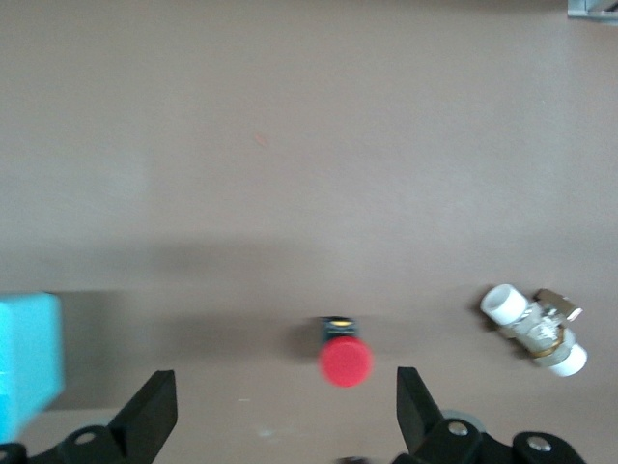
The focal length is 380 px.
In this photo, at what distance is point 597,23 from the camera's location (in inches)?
14.42

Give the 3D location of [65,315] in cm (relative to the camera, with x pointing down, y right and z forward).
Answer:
(7.6, -23.5, 35.4)

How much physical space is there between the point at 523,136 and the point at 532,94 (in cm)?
4.3

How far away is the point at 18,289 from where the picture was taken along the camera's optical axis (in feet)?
1.150

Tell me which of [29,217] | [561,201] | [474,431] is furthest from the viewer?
[561,201]

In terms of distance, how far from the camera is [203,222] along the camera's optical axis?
356mm

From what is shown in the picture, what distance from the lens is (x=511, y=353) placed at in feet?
1.240

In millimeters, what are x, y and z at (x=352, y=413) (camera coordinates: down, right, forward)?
(176, 41, 372)

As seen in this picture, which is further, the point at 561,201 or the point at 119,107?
the point at 561,201

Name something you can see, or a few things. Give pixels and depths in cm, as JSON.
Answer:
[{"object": "red button", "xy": [343, 356], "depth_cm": 29.5}, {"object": "light-blue bin", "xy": [28, 362], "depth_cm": 30.5}, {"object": "white-ended fitting", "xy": [534, 333], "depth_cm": 34.6}]

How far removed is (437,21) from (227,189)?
0.853 ft

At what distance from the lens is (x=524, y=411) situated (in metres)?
0.381

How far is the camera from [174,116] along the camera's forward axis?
351mm

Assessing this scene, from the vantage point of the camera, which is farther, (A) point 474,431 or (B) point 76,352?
(B) point 76,352

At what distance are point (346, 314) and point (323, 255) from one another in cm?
6.2

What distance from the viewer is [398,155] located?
0.363 metres

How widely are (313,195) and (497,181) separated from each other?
0.603ft

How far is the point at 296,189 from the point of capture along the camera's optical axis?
359mm
